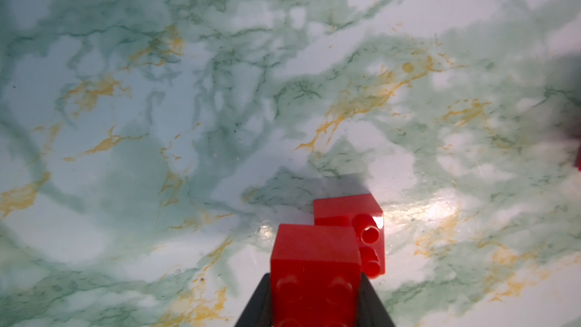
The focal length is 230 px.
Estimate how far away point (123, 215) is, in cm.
12.1
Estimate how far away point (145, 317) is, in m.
0.134
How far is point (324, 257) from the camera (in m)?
0.084
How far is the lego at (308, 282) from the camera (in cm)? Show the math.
Real size ~ 3.2 cm
Edges: (270, 281), (359, 284)
Apparent size = sqrt((359 - 270)**2 + (284 - 281)**2) = 89 px
Distance = focal length * real size / apparent size = 230 * 3.2 / 89 = 8.3 cm
